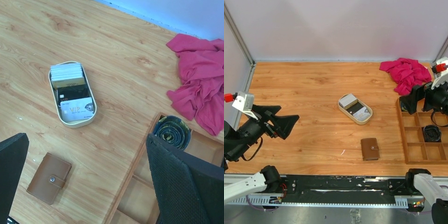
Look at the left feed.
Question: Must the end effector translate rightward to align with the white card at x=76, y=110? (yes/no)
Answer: no

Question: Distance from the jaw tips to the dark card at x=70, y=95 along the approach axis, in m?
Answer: 0.31

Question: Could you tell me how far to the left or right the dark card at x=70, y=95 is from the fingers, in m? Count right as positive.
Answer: -0.06

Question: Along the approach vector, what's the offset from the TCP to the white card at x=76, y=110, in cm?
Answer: 27

